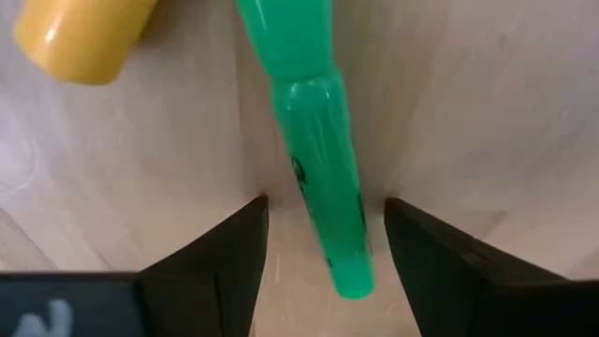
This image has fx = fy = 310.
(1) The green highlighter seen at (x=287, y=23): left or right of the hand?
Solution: Left.
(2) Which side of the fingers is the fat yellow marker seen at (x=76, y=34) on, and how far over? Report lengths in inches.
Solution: Left 2.3 in.
